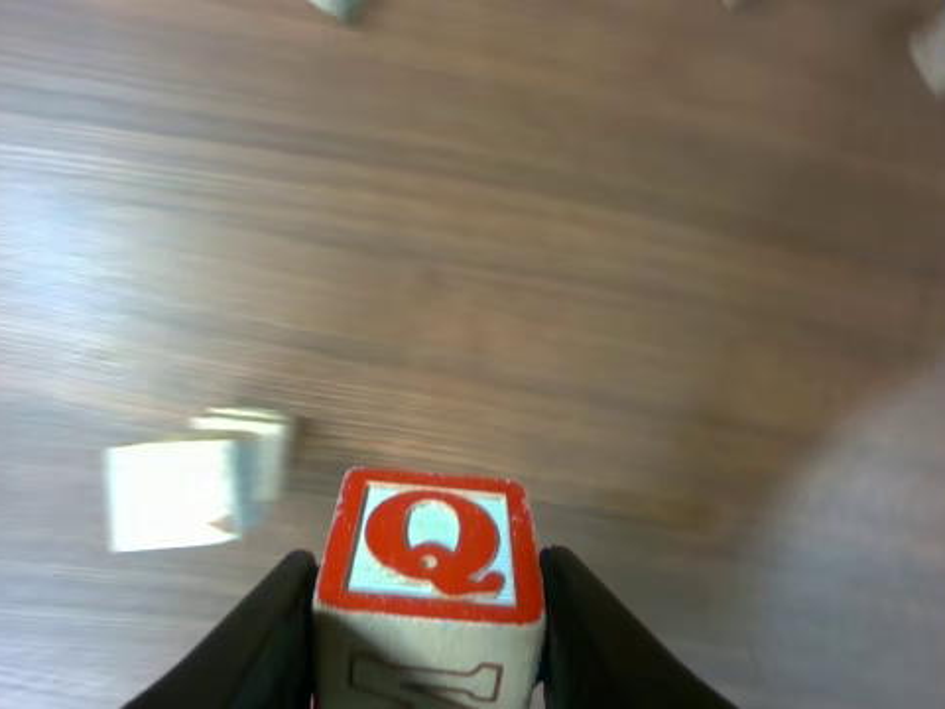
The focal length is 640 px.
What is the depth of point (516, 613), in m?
0.079
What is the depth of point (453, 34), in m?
0.318
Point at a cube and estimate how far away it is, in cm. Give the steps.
Position in the image: (428, 599)
Edges: (317, 588), (540, 588)
Apparent size = 540 − 317 = 223 px
True size ≈ 2.8 cm
Distance = focal length × true size ÷ apparent size = 640 × 2.8 ÷ 223 = 8.0 cm
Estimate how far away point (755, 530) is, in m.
0.334
